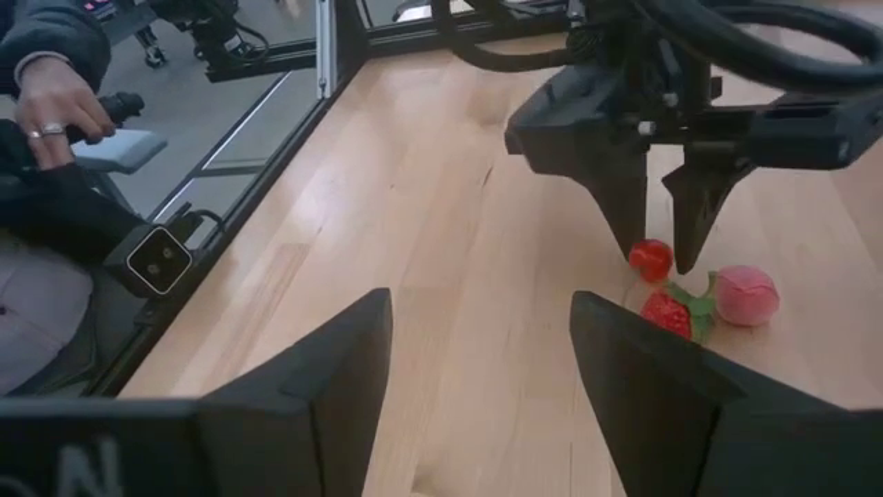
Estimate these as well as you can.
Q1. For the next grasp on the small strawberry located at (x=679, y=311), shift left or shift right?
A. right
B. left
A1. A. right

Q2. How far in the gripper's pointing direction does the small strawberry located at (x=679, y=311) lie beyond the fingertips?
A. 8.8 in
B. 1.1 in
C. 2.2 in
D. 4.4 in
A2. D. 4.4 in

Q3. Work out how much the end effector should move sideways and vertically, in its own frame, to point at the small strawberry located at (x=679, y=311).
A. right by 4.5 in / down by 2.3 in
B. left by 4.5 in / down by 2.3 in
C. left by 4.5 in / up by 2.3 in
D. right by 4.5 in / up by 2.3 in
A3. A. right by 4.5 in / down by 2.3 in

